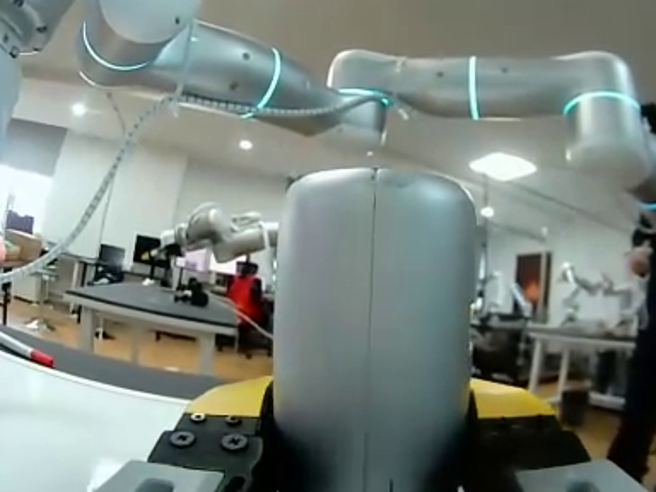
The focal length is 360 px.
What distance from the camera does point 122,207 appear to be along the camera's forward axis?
13.966 ft

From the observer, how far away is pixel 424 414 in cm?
7.2

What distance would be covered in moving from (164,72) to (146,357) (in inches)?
123.01

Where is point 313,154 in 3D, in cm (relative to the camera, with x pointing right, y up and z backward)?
(-19.4, 113.2, -441.5)

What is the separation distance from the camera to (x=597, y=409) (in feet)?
7.762

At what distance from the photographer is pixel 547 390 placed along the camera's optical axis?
10.277ft

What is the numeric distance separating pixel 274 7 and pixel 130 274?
3.285 m

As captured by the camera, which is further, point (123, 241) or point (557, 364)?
point (123, 241)

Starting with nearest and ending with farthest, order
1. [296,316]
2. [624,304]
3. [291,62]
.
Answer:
1. [296,316]
2. [291,62]
3. [624,304]

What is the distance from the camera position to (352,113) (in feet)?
1.683

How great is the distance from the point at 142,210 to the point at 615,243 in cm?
578.7

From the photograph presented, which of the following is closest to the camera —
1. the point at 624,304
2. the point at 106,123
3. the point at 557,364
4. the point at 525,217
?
the point at 624,304

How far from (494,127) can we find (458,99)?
3.109 metres

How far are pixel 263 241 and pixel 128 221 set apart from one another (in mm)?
3759

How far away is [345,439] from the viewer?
0.235ft

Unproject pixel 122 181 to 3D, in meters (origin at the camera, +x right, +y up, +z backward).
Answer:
(-2.820, 0.819, -4.296)

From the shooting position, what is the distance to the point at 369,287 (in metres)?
0.074

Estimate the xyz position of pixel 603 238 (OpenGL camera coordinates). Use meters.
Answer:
(3.143, 0.055, -3.282)

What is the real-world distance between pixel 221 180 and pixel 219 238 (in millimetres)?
3565

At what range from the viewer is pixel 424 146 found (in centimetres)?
381.0

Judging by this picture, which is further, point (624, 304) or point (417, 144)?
point (417, 144)

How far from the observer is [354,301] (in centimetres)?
7.4

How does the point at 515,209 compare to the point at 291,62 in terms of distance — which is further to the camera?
the point at 515,209
